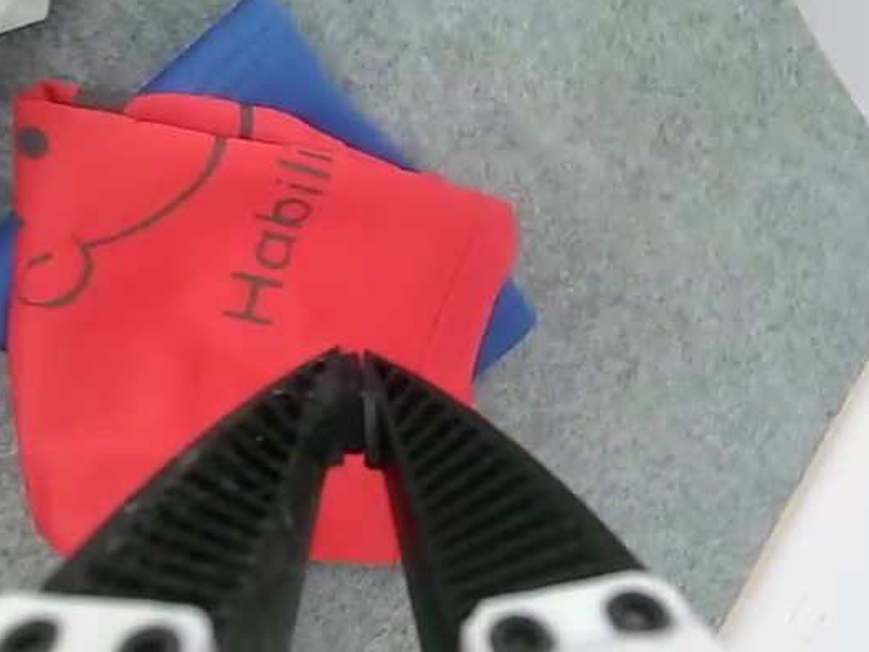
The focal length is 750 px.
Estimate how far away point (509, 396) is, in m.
0.35
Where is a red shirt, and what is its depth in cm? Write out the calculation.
Pixel: (218, 301)
Edges: (12, 316), (483, 329)
Size in pixels = √((483 - 12)² + (329 - 316)²) = 471 px
Physical size ≈ 16.1 cm
Depth = focal length · physical size / size in pixels = 750 · 16.1 / 471 = 25.6 cm
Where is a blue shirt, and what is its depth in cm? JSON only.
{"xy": [275, 43], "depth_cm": 25.7}
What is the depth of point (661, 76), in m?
0.36
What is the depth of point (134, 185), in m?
0.23
